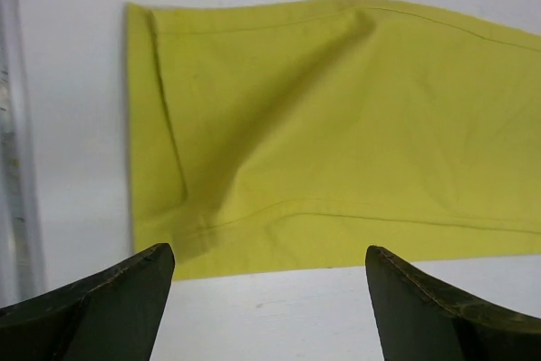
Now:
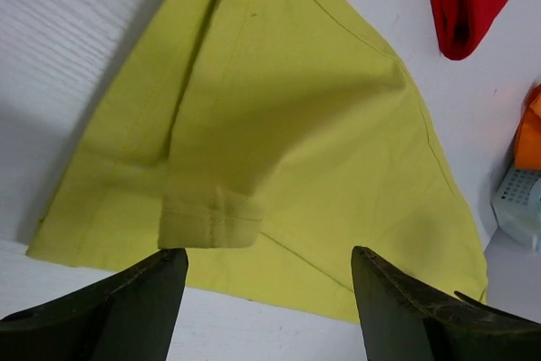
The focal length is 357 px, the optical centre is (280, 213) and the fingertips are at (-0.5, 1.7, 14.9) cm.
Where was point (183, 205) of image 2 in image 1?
[183, 234]
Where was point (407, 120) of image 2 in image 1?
[416, 42]
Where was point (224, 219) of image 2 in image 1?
[206, 232]
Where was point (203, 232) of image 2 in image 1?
[197, 246]
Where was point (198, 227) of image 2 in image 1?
[194, 244]
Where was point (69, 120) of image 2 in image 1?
[122, 206]
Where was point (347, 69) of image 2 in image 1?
[306, 51]
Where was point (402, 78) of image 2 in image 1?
[371, 18]
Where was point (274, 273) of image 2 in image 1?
[341, 240]
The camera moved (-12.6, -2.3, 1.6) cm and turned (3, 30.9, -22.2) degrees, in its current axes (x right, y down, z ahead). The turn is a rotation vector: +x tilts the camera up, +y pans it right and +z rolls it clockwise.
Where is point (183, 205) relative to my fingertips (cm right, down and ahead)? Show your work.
Same point in image 1: (183, 234)
Lens distortion: small
Without the rotation = (183, 234) rotated by (-3, -30.9, 22.2) degrees = (-91, 164)
Shift in x = -91 - 183 = -274 px
Pixels from centre = -91 - 280 = -371 px
Depth = (focal length * move right - pixels from centre * move ahead) / shift = (357 * (-12.6) - (-371) * 1.6) / (-274) = (-4498.2 - (-593.6)) / (-274) = -3904.6 / (-274) = 14.3 cm
Right of the camera = (x - centre x) * depth / focal length = (183 - 280) * 14.3 / 357 = -3.9 cm
Down from the camera = (y - centre y) * depth / focal length = (205 - 213) * 14.3 / 357 = -0.3 cm
From the fingertips = (right, down, depth) - fingertips = (-3.9, -0.3, 14.3) - (-0.5, 1.7, 14.9) = (-3.4, -2.0, -0.6) cm
Between the fingers? maybe
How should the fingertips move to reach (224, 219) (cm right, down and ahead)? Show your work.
Same point in image 1: (206, 232)
Lens distortion: small
Without the rotation = (206, 232) rotated by (-3, -30.9, 22.2) degrees = (-50, 175)
Shift in x = -50 - 224 = -274 px
Pixels from centre = -50 - 280 = -330 px
Depth = (focal length * move right - pixels from centre * move ahead) / shift = (357 * (-12.6) - (-330) * 1.6) / (-274) = (-4498.2 - (-528)) / (-274) = -3970.2 / (-274) = 14.5 cm
Right of the camera = (x - centre x) * depth / focal length = (224 - 280) * 14.5 / 357 = -2.3 cm
Down from the camera = (y - centre y) * depth / focal length = (219 - 213) * 14.5 / 357 = 0.2 cm
From the fingertips = (right, down, depth) - fingertips = (-2.3, 0.2, 14.5) - (-0.5, 1.7, 14.9) = (-1.8, -1.5, -0.4) cm
Between the fingers? maybe
